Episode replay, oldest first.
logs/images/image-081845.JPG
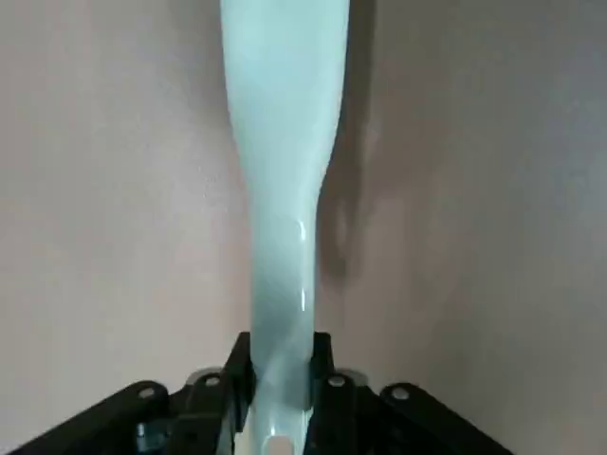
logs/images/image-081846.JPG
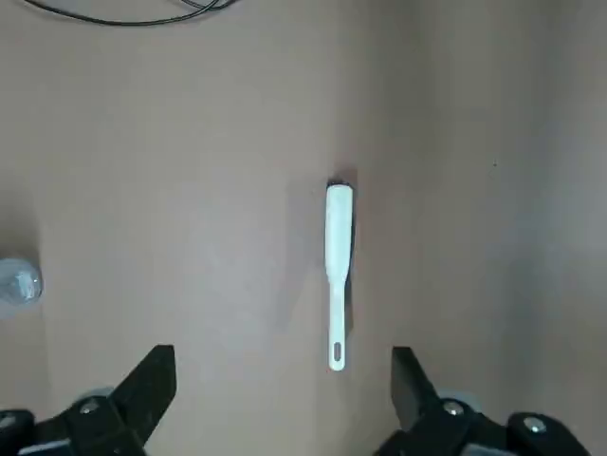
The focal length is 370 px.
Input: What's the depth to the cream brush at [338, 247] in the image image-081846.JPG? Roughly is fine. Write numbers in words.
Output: fifty-five centimetres
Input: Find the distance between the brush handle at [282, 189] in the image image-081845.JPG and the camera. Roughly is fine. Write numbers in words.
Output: thirteen centimetres
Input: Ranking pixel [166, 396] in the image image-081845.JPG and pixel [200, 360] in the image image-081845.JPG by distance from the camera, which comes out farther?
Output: pixel [200, 360] in the image image-081845.JPG
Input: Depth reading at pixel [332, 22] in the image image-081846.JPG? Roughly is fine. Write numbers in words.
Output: fifty-seven centimetres
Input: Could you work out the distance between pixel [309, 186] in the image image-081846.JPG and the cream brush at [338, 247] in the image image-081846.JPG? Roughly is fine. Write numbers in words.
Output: twelve centimetres
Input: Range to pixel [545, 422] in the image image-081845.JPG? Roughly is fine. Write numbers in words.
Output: twenty-eight centimetres
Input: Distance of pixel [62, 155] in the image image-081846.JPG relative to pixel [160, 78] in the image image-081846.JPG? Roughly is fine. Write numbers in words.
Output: twenty centimetres
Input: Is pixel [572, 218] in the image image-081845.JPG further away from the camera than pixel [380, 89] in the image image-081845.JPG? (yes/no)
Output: yes
